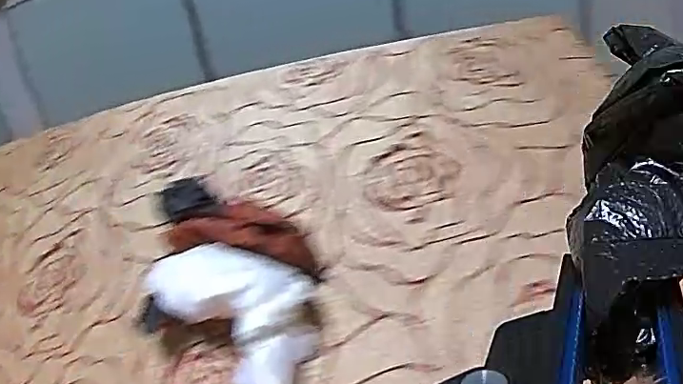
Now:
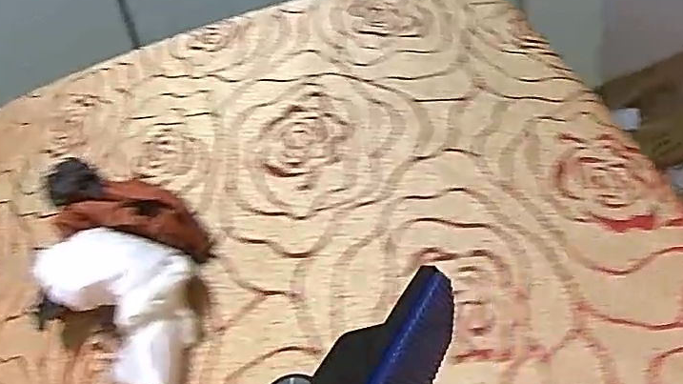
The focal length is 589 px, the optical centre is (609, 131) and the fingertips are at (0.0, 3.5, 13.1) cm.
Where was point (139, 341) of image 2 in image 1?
[257, 353]
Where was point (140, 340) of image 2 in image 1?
[258, 352]
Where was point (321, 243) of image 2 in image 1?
[435, 272]
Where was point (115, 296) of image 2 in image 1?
[235, 310]
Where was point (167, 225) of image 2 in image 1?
[291, 247]
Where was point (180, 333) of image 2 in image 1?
[297, 347]
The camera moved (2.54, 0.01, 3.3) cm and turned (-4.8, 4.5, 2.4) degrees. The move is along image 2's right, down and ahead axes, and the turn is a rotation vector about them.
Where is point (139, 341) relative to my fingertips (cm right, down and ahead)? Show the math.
In image 1: (257, 353)
Lens distortion: too large to triangulate
Estimated depth ≈ 16.2 cm
Right of the camera ≈ -18.2 cm
Down from the camera ≈ 8.1 cm
Offset = (right, down, depth) - fingertips = (-18.2, 8.1, 16.2) - (0.0, 3.5, 13.1) = (-18.2, 4.6, 3.1) cm
Is that point where the fingertips would close? no
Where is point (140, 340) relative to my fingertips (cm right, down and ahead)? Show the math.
In image 1: (258, 352)
Lens distortion: too large to triangulate
Estimated depth ≈ 16.2 cm
Right of the camera ≈ -18.1 cm
Down from the camera ≈ 8.1 cm
Offset = (right, down, depth) - fingertips = (-18.1, 8.1, 16.2) - (0.0, 3.5, 13.1) = (-18.1, 4.6, 3.1) cm
Is that point where the fingertips would close? no
